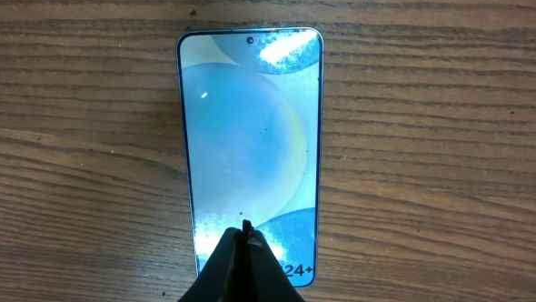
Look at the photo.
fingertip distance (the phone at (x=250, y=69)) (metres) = 0.09
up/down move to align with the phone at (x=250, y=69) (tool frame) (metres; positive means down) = -0.04
